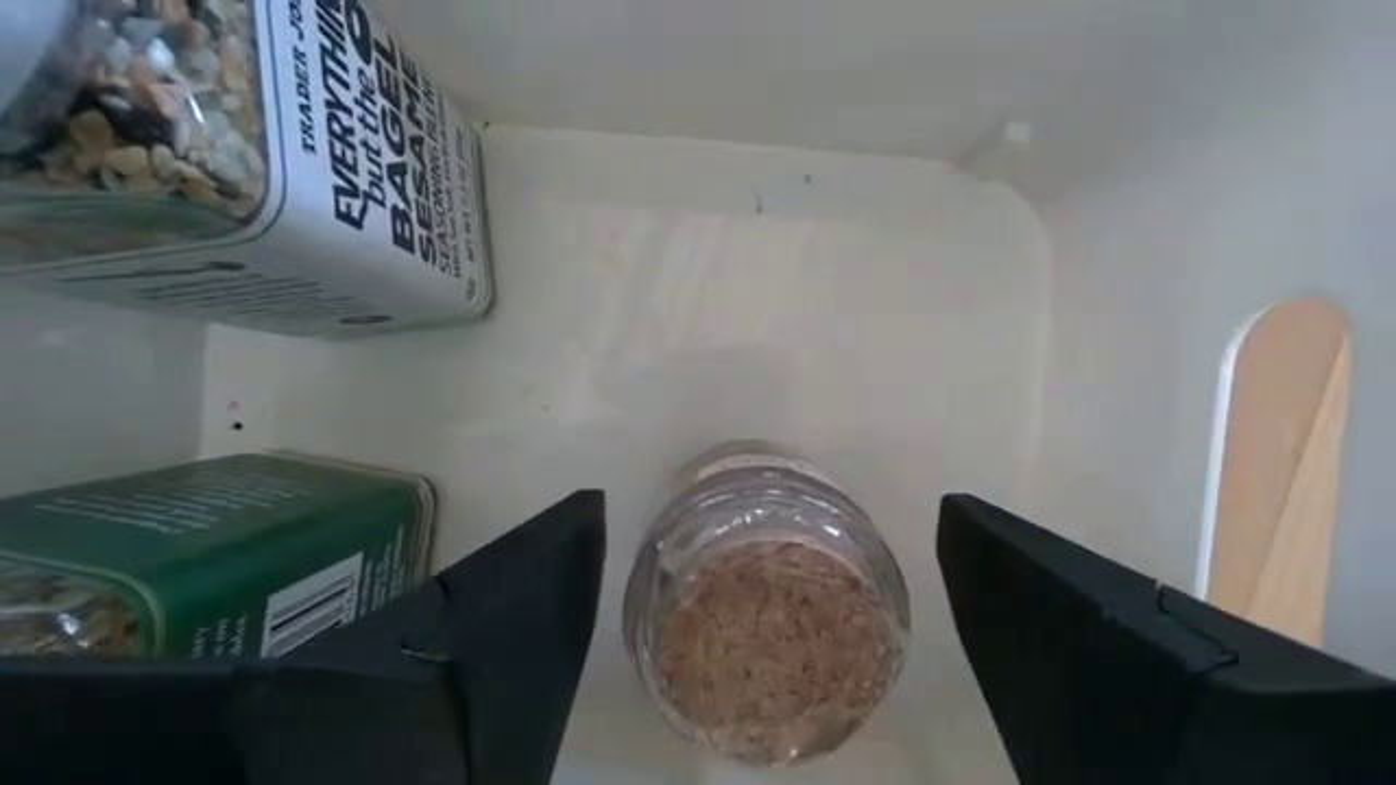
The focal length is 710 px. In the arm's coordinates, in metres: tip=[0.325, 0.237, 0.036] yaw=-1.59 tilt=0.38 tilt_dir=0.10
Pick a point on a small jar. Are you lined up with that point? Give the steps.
Small jar: at (768, 607)
Spot straight below the gripper: (769, 522)
Offset right in the picture ≈ -0.001 m
Offset up in the picture ≈ -0.007 m
Picture right, in the arm's axes = (cos(yaw), sin(yaw)) = (cos(-1.59), sin(-1.59)) = (-0.019, -1.000)
Picture up, in the arm's axes = (-sin(yaw), cos(yaw)) = (1.000, -0.019)
Move = offset right × picture right + offset up × picture up = -0.001 × (-0.019, -1.000) + (-0.007) × (1.000, -0.019) = (-0.007, 0.001) m
Target = tip + move = (0.325, 0.237) + (-0.007, 0.001) = (0.318, 0.238) m
Distance to move = √((-0.007)² + 0.001²) = 0.007 m
Lined up (within 0.02 m)? 0.007 < 0.02, so yes
